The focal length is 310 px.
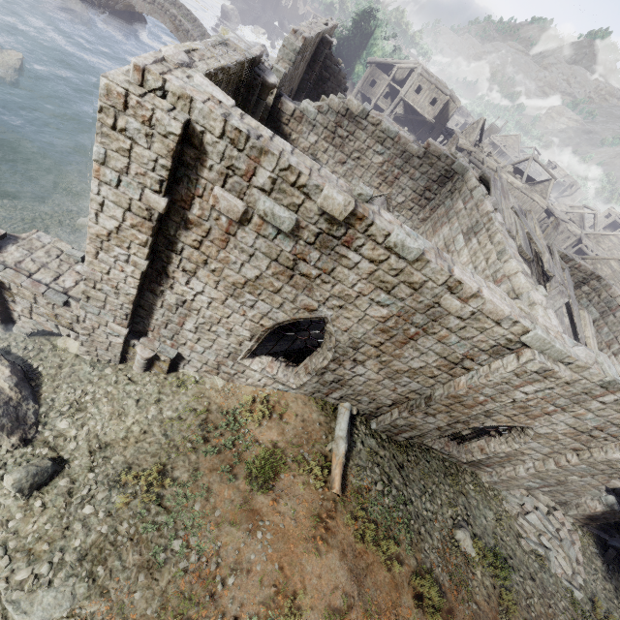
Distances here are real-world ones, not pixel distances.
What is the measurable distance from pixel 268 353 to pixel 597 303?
17.6 meters

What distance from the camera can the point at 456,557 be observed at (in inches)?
360

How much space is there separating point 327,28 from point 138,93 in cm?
2007

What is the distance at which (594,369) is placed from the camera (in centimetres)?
733

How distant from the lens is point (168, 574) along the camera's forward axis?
6801 millimetres

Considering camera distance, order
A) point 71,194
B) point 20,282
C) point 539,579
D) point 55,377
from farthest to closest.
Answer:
point 71,194
point 539,579
point 55,377
point 20,282

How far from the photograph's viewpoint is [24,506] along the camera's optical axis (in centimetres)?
723

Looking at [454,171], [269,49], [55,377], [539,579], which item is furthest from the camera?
[269,49]

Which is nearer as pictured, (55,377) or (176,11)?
(55,377)

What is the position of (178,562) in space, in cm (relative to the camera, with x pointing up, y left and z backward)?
(-567, 295, -697)

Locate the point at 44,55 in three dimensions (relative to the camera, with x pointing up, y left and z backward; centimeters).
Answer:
(1967, 2057, -2398)

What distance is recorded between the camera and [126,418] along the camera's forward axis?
357 inches

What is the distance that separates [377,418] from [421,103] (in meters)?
41.3

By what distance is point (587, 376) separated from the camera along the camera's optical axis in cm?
753

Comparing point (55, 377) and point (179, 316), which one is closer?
point (179, 316)

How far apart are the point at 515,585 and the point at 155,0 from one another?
159 feet

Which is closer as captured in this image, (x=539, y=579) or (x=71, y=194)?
(x=539, y=579)

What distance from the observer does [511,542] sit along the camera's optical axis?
10.9 m

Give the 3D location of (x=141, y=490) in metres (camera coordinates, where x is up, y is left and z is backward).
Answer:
(-4.57, 4.25, -7.84)

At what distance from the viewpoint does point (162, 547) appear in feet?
23.1

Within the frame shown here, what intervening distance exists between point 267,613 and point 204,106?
9.66 m

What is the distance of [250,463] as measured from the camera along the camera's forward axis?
8.31m

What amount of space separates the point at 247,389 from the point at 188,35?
38.6 m
